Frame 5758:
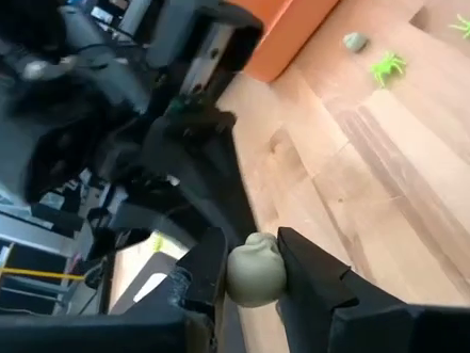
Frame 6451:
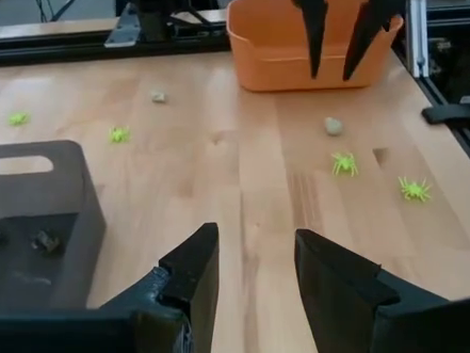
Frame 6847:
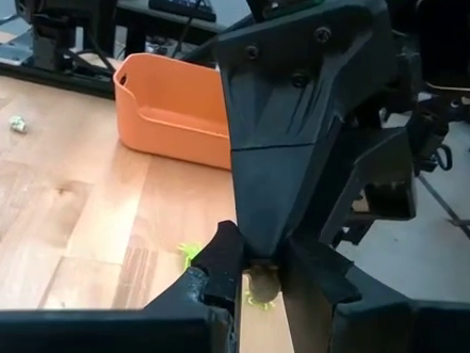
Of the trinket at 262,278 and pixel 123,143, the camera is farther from pixel 123,143.
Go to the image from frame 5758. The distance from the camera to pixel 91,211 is 20.9 cm.
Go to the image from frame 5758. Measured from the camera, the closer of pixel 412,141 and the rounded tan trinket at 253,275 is the rounded tan trinket at 253,275.
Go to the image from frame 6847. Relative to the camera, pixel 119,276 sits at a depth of 26.4 cm.
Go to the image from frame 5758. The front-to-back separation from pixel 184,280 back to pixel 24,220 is 444.8 cm.
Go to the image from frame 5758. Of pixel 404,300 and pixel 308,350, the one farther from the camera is pixel 404,300.
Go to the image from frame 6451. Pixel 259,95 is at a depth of 45.9 cm.
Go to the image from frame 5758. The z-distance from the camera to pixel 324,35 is 39.0 cm.
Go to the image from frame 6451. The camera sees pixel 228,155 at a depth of 37.8 cm.
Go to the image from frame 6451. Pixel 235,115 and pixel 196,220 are 16.7 cm apart.
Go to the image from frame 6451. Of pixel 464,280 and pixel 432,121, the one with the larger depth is pixel 432,121.
